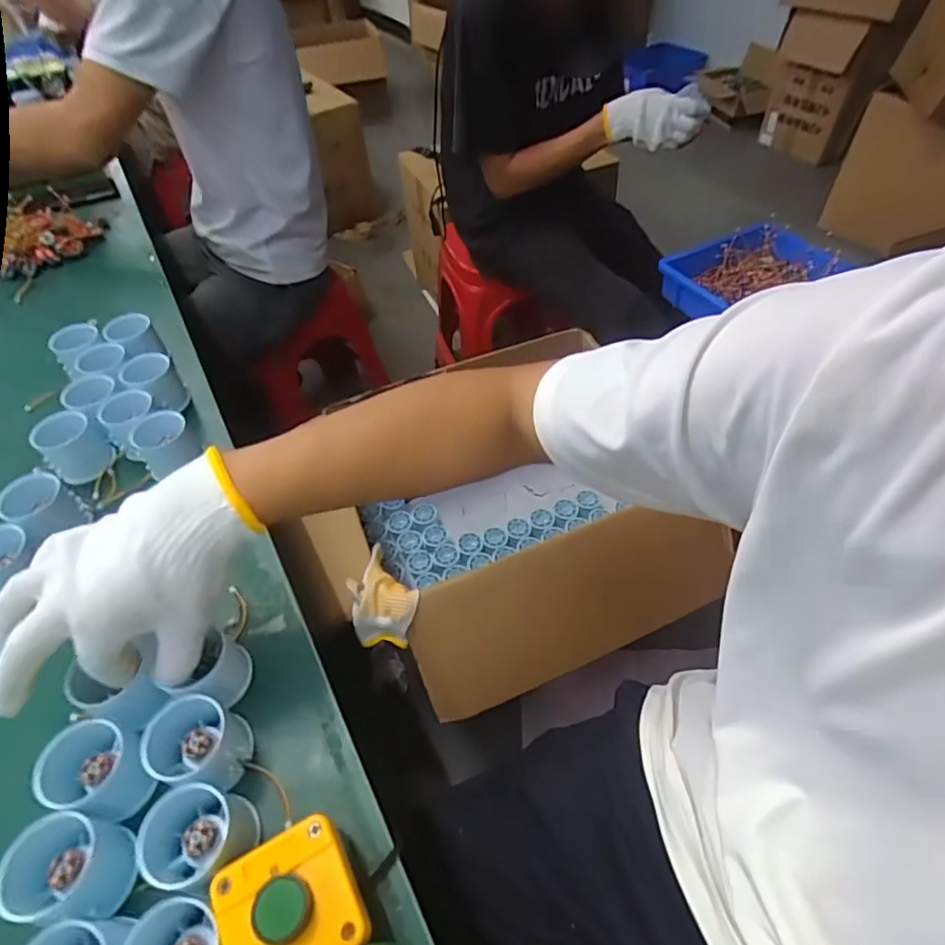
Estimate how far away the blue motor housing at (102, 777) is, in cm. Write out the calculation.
Opposite edges: (31, 782), (157, 782)
Physical size ≈ 8.3 cm
Apparent size = 157 - 31 = 126 px
Focal length ≈ 550 px
Distance = focal length · physical size / apparent size = 550 · 8.3 / 126 = 36.2 cm
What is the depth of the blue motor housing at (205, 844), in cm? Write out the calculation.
Opposite edges: (136, 837), (261, 837)
Physical size ≈ 7.7 cm
Apparent size = 261 - 136 = 125 px
Distance = focal length · physical size / apparent size = 550 · 7.7 / 125 = 33.9 cm
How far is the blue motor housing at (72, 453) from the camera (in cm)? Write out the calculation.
Opposite edges: (47, 416), (97, 479)
Physical size ≈ 8.1 cm
Apparent size = √((97 - 47)² + (479 - 416)²) = 80 px
Distance = focal length · physical size / apparent size = 550 · 8.1 / 80 = 55.7 cm
